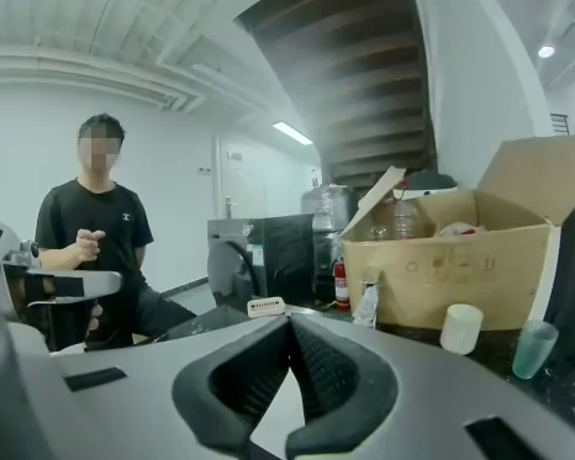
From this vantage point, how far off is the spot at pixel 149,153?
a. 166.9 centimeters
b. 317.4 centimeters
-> a
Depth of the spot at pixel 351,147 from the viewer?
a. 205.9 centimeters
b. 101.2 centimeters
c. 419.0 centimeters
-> a
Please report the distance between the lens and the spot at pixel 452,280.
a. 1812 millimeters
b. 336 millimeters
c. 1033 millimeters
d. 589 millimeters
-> b
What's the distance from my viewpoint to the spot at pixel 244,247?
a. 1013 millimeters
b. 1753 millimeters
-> a
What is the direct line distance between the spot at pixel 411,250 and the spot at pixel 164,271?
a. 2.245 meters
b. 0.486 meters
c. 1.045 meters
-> a
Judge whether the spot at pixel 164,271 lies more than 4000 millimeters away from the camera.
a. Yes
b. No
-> b
